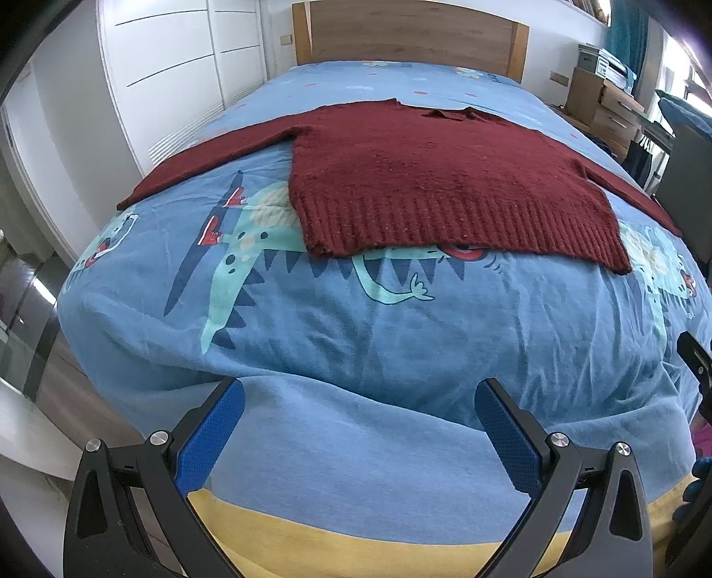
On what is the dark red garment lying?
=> On a bed with a blue patterned cover.
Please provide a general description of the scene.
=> The scene shows a bedroom in which a dark red knitted sweater is spread out on a bed with its sleeves extended to both sides. The bed has a blue cover printed with cartoon creatures and a wooden headboard. White panelled doors stand on the left, a wooden cabinet stands on the right, and black gripper jaws with blue pads appear in the foreground.
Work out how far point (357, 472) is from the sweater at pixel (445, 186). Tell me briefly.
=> Close to 10.9 in.
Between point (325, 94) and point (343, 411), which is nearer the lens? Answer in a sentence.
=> Point (343, 411) is nearer.
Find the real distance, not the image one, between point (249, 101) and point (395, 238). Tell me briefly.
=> Best guess: 31.0 in.
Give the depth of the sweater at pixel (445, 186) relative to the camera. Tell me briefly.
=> 10.6 in, roughly.
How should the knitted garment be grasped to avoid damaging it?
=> Gently, without snagging or stretching the knit.
